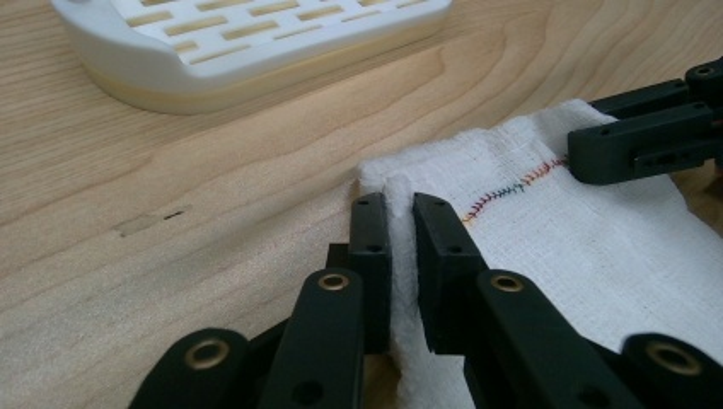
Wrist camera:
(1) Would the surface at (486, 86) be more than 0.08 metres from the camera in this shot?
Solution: Yes.
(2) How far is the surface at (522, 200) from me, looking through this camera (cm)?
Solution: Roughly 11.6 centimetres.
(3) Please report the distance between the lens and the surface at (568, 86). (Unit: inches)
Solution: 7.3 inches.
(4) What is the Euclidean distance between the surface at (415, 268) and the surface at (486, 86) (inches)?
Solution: Somewhere around 4.6 inches.
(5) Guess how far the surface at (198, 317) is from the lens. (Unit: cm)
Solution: Looks like 9.1 centimetres.
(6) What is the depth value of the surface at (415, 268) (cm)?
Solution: It's roughly 8.7 centimetres from the lens.
